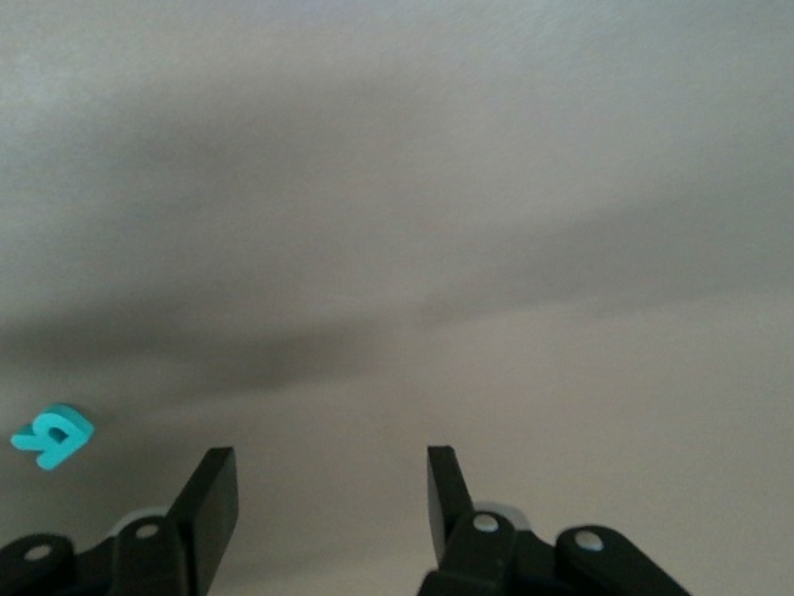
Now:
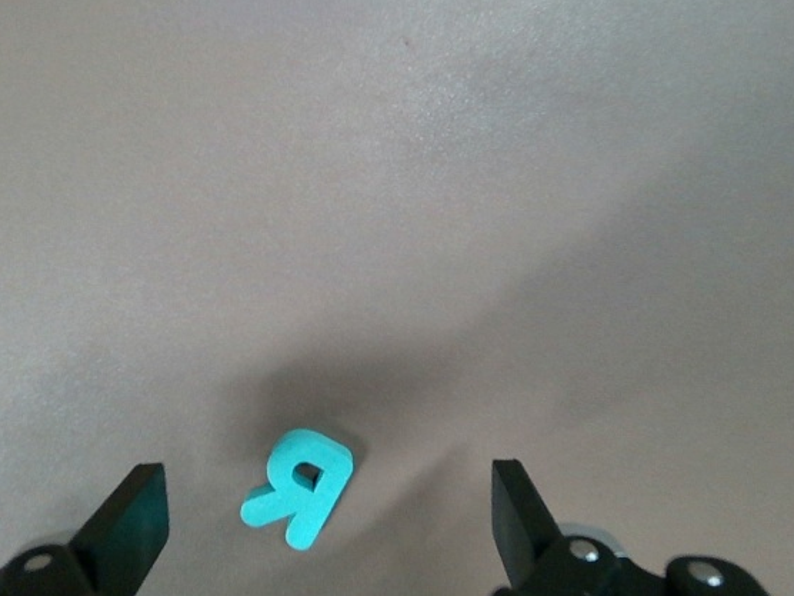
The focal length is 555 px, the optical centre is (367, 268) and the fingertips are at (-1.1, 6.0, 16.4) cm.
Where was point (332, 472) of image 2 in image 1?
[74, 437]
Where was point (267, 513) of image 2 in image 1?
[28, 445]
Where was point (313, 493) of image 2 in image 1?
[59, 445]
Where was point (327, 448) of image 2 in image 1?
[72, 425]
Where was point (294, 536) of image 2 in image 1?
[43, 462]
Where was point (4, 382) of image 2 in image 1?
out of view
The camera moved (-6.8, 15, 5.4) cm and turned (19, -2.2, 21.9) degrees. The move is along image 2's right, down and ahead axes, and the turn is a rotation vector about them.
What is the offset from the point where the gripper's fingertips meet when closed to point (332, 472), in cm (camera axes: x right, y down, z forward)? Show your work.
Match in image 1: (74, 437)
Lens distortion: small
Without the rotation = (74, 437) rotated by (-19, 2.2, -21.9) degrees = (180, 783)
Disparity in y = 783 - 472 = 311 px
Pixels from centre = 783 - 268 = 515 px
Depth = (focal length · move down - pixels from centre · move ahead) / disparity = (555 · 15 - 515 · 5.4) / 311 = (8325 - 2781) / 311 = 5544 / 311 = 17.8 cm
Right of the camera = (x - centre x) · depth / focal length = (332 - 367) · 17.8 / 555 = -1.1 cm
Down from the camera = (y - centre y) · depth / focal length = (472 - 268) · 17.8 / 555 = 6.5 cm
Offset = (right, down, depth) - fingertips = (-1.1, 6.5, 17.8) - (-1.1, 6.0, 16.4) = (0.0, 0.5, 1.4) cm
Is that point where the fingertips would close? maybe
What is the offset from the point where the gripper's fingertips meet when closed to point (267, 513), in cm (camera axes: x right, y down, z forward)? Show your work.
Match in image 1: (28, 445)
Lens distortion: small
Without the rotation = (28, 445) rotated by (-19, 2.2, -21.9) degrees = (130, 816)
Disparity in y = 816 - 513 = 303 px
Pixels from centre = 816 - 268 = 548 px
Depth = (focal length · move down - pixels from centre · move ahead) / disparity = (555 · 15 - 548 · 5.4) / 303 = (8325 - 2959.2) / 303 = 5365.8 / 303 = 17.7 cm
Right of the camera = (x - centre x) · depth / focal length = (267 - 367) · 17.7 / 555 = -3.2 cm
Down from the camera = (y - centre y) · depth / focal length = (513 - 268) · 17.7 / 555 = 7.8 cm
Offset = (right, down, depth) - fingertips = (-3.2, 7.8, 17.7) - (-1.1, 6.0, 16.4) = (-2.1, 1.8, 1.3) cm
Is that point where the fingertips would close? no
